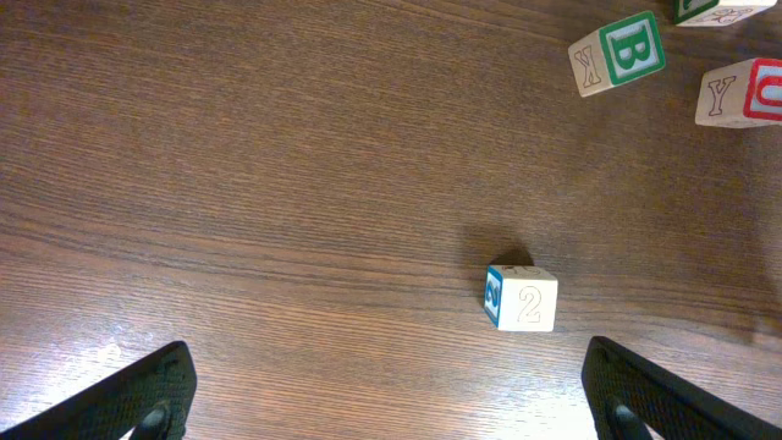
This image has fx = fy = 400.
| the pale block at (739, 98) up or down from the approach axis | up |
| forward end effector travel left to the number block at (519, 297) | 4.0 in |
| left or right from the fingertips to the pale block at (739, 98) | right |
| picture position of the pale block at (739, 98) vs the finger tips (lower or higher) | higher |
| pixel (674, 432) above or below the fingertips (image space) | below |
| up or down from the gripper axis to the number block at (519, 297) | down |
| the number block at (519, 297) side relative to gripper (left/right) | right |
